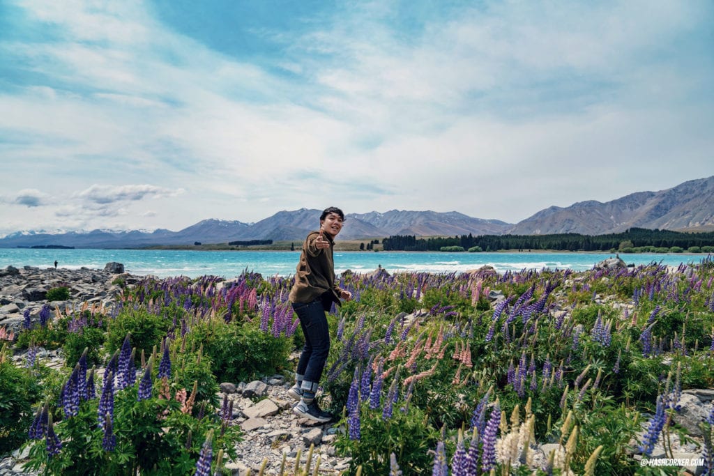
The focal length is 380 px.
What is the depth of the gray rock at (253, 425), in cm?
519.1
